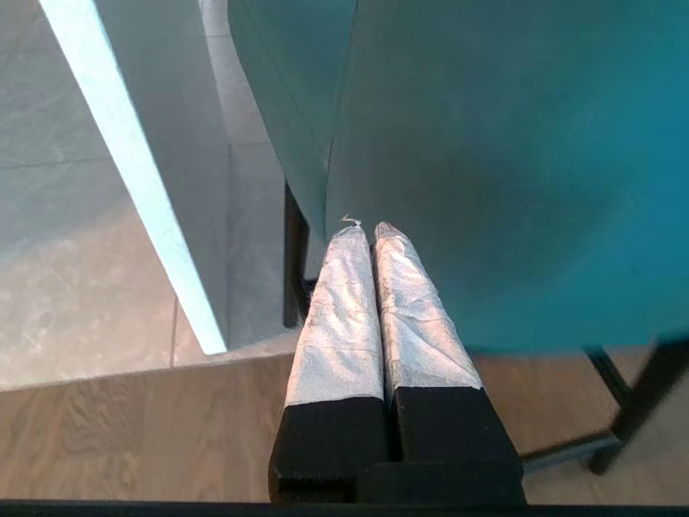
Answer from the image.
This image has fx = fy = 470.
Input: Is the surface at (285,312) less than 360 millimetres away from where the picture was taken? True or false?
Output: false
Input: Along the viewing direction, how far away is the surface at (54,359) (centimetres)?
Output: 82.9 centimetres
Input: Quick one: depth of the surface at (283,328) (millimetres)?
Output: 887 millimetres
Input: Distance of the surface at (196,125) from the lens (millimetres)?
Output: 768 millimetres
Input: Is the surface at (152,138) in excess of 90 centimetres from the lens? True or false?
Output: false
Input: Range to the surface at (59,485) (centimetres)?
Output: 69.9 centimetres
